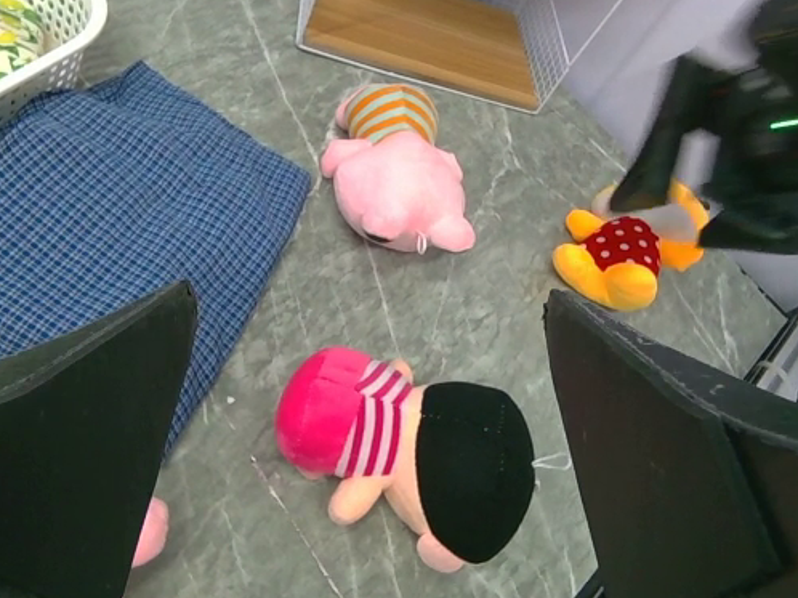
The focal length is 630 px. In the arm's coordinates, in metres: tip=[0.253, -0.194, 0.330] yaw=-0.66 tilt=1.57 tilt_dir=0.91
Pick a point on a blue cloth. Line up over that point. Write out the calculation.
Blue cloth: pixel (119, 191)
Where the gripper would land: (200, 563)
Gap right in the image ≈ -0.109 m
Gap up in the image ≈ 0.219 m
Image right, in the arm's axes = (cos(yaw), sin(yaw)) = (cos(-0.66), sin(-0.66)) = (0.790, -0.613)
Image up, in the arm's axes = (-sin(yaw), cos(yaw)) = (0.613, 0.790)
Move = gap right * image right + gap up * image up = -0.109 * (0.790, -0.613) + 0.219 * (0.613, 0.790) = (0.048, 0.240) m
Target = tip + move = (0.253, -0.194) + (0.048, 0.240) = (0.301, 0.046) m
Length of the move = sqrt(0.048^2 + 0.240^2) = 0.245 m
Lined up before moving (within 0.02 m)? 0.245 >= 0.02, so no
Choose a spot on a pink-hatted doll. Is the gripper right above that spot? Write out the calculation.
Pink-hatted doll: pixel (444, 448)
Where the gripper would land: (200, 563)
Gap right in the image ≈ 0.127 m
Gap up in the image ≈ 0.060 m
Image right, in the arm's axes = (cos(yaw), sin(yaw)) = (cos(-0.66), sin(-0.66)) = (0.790, -0.613)
Image up, in the arm's axes = (-sin(yaw), cos(yaw)) = (0.613, 0.790)
Move = gap right * image right + gap up * image up = 0.127 * (0.790, -0.613) + 0.060 * (0.613, 0.790) = (0.137, -0.030) m
Target = tip + move = (0.253, -0.194) + (0.137, -0.030) = (0.390, -0.224) m
Length of the move = sqrt(0.137^2 + (-0.030)^2) = 0.140 m
Lined up (within 0.02 m)? 0.140 >= 0.02, so no
